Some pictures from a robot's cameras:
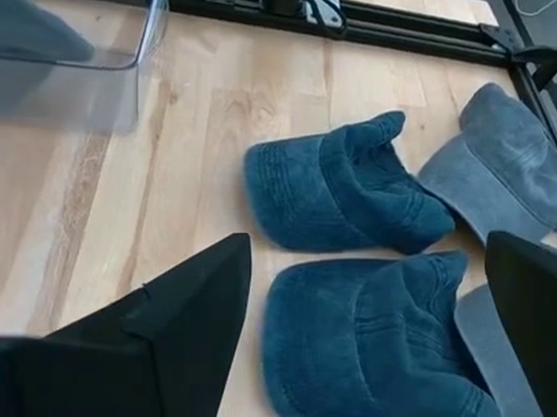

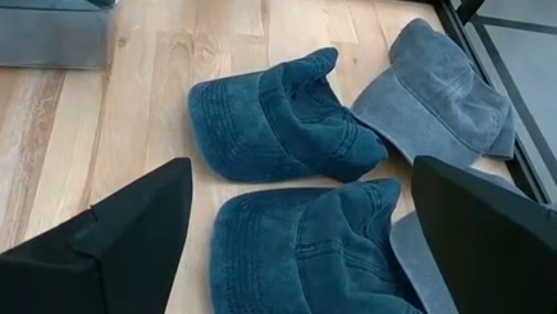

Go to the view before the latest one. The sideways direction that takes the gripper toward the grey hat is right.
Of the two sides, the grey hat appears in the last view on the right.
